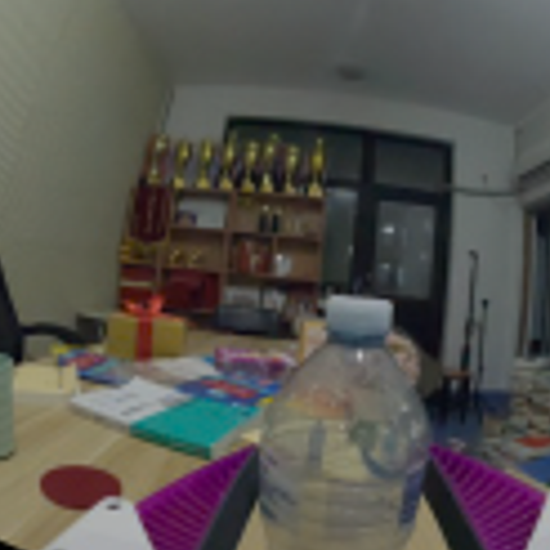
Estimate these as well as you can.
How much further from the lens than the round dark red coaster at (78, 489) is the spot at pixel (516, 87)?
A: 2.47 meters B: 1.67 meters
A
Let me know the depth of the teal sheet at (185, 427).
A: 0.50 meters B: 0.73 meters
A
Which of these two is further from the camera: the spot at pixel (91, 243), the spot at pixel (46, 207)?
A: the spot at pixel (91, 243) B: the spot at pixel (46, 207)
A
